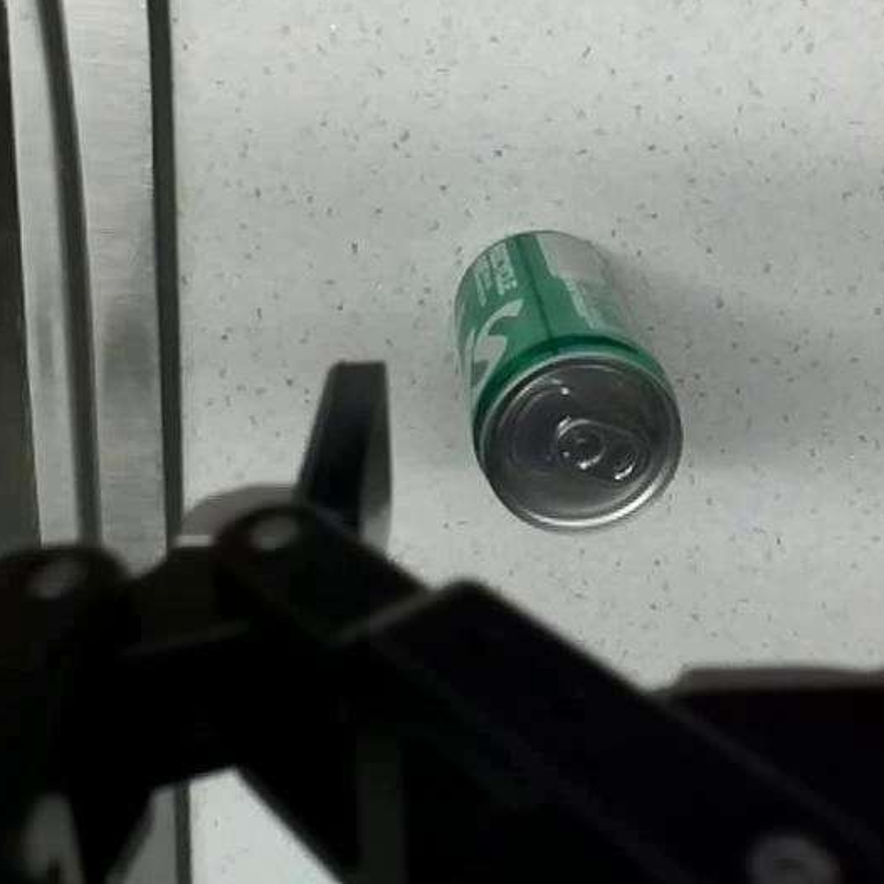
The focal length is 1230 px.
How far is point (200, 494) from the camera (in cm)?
43.7
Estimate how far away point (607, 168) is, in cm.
41.0
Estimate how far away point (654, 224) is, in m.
0.419
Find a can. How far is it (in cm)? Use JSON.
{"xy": [563, 373], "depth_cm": 31.3}
